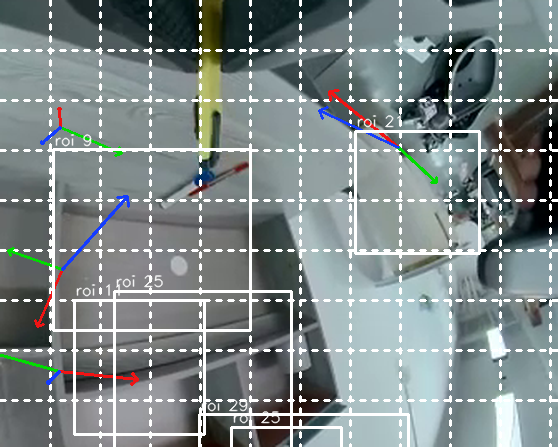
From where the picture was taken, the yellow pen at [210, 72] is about 10 centimetres away.
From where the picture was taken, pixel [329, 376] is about 66 centimetres away.
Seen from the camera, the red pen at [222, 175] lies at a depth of 47 centimetres.
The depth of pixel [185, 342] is 51 centimetres.
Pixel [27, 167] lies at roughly 25 centimetres from the camera.
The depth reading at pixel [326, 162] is 56 centimetres.
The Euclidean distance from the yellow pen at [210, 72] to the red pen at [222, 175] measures 38 centimetres.
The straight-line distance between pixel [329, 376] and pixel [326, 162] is 56 centimetres.
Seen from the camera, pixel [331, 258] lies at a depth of 129 centimetres.
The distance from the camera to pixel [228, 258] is 73 centimetres.
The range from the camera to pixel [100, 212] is 44 centimetres.
